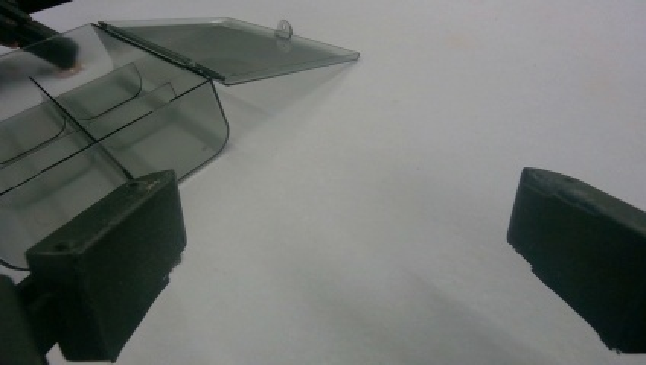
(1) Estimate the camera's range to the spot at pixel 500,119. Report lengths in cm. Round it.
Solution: Roughly 19 cm
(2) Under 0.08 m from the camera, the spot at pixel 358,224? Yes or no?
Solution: No
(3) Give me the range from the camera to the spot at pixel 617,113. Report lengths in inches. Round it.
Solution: Roughly 7 in
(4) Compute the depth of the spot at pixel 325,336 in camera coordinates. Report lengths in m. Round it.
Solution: Roughly 0.12 m
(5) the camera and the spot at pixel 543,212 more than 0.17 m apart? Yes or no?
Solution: No
